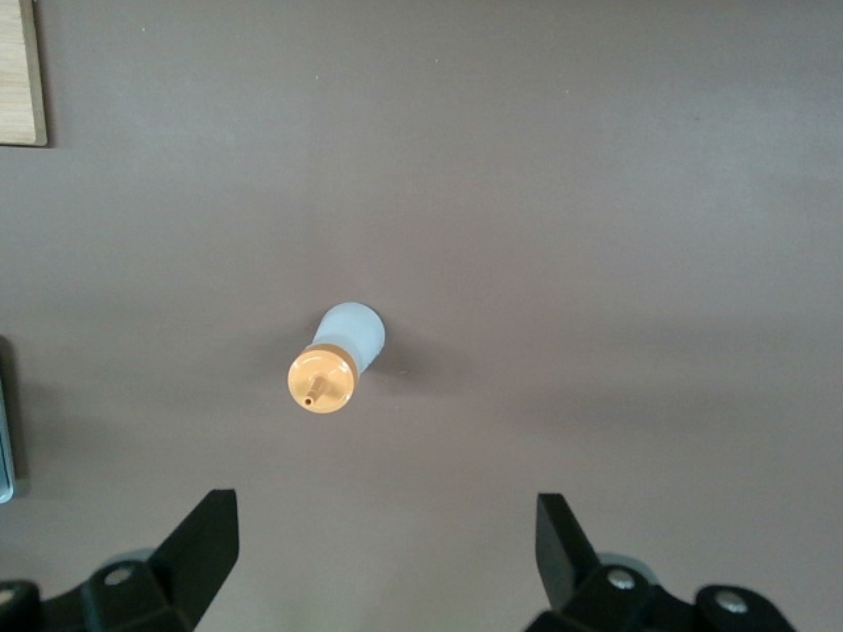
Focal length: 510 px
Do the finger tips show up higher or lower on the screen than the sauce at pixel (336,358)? lower
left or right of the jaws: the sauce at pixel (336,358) left
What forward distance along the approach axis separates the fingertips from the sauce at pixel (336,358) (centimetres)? 23.6 cm
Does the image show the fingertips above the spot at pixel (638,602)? yes
